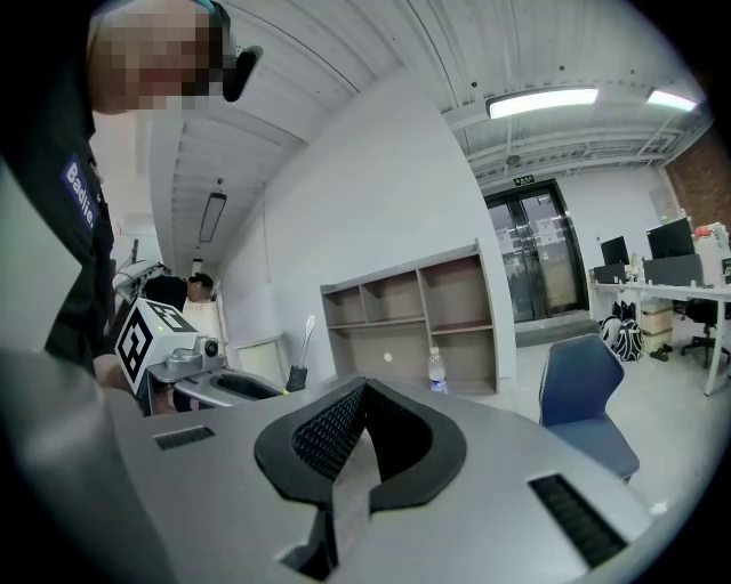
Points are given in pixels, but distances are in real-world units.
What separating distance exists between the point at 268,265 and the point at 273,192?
0.84 m

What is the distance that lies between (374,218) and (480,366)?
94.2 cm

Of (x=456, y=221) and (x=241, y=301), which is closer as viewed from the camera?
(x=456, y=221)

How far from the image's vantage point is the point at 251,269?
2009mm

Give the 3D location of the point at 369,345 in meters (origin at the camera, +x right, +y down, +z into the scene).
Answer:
(0.023, 0.322, 1.019)

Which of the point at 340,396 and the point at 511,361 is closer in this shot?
the point at 340,396

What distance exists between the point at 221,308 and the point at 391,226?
4374mm

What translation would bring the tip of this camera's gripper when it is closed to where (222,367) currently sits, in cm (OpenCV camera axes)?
(-15.9, 3.5, 5.0)

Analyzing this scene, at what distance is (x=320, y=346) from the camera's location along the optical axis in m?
1.27

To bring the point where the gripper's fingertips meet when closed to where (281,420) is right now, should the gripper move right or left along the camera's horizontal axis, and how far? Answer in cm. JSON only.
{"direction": "left", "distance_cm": 2.5}

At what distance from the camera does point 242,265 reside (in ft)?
7.34

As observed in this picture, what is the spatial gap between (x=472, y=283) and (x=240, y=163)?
2.40 m

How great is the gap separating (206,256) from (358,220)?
390.5 centimetres

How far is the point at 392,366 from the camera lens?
3.076 feet

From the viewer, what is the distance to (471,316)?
0.69m

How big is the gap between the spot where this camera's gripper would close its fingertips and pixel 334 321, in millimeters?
988

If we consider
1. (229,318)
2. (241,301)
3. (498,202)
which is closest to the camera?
(241,301)

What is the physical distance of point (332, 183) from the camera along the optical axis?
1.12m

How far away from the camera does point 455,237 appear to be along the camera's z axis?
28.09 inches

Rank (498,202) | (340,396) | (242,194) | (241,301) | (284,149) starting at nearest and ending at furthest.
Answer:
1. (340,396)
2. (284,149)
3. (242,194)
4. (241,301)
5. (498,202)

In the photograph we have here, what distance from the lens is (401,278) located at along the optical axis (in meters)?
0.87

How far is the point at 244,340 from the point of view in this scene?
2.35m

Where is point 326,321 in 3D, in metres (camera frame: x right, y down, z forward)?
(-0.241, 0.178, 1.030)

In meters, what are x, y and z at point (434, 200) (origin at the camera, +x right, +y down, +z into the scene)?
(0.336, -0.448, 0.751)

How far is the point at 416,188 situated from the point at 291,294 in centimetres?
125.9

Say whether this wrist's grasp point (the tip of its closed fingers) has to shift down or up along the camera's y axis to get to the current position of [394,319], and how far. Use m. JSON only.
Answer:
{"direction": "down", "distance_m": 0.083}

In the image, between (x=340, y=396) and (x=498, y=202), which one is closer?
(x=340, y=396)
